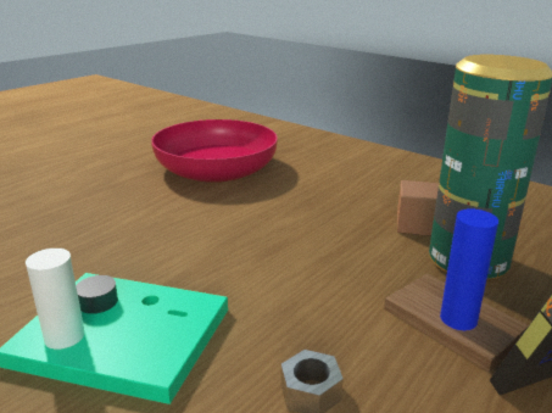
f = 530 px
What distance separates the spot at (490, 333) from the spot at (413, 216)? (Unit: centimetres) About 12.2cm.
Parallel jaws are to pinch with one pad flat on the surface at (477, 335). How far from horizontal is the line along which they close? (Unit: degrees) About 89°.
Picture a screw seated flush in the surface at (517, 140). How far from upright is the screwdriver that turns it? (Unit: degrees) About 90°.
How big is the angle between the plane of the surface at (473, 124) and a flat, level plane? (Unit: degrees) About 90°.
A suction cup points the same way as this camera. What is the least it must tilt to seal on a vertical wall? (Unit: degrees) About 26°.
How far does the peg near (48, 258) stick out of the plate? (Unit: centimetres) About 4.5cm.
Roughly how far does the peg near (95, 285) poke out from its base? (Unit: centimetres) About 1.1cm.
